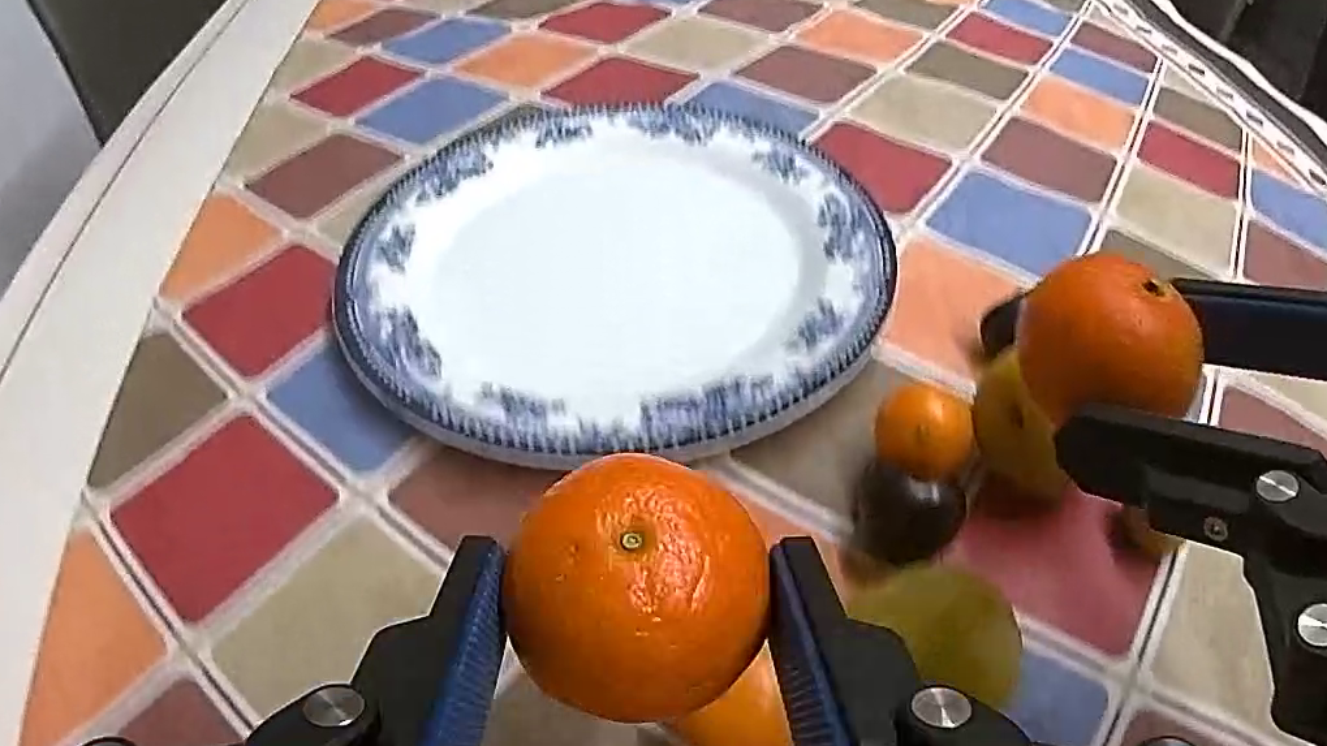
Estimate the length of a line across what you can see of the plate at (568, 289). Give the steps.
True size: about 21.1 cm
Edges: (335, 300), (896, 270)
Apparent size = sqrt((896 - 335)^2 + (300 - 270)^2) = 562 px
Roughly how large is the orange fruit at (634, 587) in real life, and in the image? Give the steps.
True size: about 3.6 cm
Edges: (503, 587), (767, 587)
Apparent size = 767 - 503 = 264 px
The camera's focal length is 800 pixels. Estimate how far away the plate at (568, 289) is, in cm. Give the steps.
Depth = focal length * true size / apparent size = 800 * 21.1 / 562 = 30.0 cm
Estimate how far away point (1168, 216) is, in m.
0.336
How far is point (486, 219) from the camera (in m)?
0.338
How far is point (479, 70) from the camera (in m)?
0.459
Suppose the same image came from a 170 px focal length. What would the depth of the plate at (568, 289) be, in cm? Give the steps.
Depth = focal length * true size / apparent size = 170 * 21.1 / 562 = 6.4 cm
